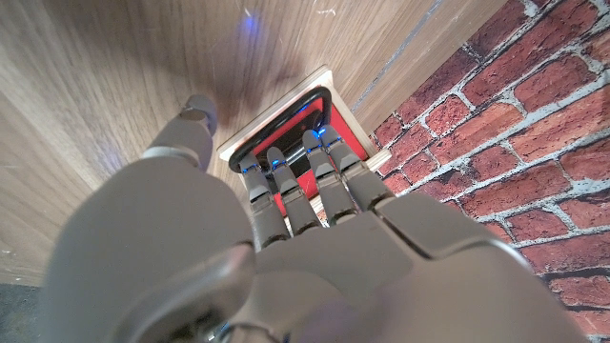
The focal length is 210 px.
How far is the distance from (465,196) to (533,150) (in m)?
0.164

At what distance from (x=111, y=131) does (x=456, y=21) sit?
1.451 ft

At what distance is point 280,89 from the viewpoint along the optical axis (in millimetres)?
206

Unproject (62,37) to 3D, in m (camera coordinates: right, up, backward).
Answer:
(-0.105, 0.057, -0.091)

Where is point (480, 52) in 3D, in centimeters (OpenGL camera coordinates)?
(35.5, 24.2, -42.9)

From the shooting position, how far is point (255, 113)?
215mm

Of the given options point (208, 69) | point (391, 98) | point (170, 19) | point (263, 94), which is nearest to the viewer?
point (170, 19)

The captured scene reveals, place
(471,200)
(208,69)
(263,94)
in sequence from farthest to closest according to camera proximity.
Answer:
(471,200) → (263,94) → (208,69)

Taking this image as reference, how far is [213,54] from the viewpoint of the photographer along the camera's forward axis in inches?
5.38

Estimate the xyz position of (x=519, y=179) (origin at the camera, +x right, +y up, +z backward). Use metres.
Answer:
(0.463, 0.005, -0.457)

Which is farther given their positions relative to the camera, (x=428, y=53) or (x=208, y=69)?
(x=428, y=53)

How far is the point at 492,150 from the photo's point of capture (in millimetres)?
473

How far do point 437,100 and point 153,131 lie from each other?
58.2cm

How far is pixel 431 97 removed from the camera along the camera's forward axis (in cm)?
52.2

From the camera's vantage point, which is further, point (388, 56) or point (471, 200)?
point (471, 200)

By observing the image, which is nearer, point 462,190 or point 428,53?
point 428,53

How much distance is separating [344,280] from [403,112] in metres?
0.618

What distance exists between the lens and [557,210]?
425 millimetres

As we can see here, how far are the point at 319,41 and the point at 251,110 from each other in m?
0.085

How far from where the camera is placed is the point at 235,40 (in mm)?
139

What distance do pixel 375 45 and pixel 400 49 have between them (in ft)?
0.239

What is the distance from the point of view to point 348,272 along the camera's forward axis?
0.061 metres

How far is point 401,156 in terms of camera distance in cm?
63.7
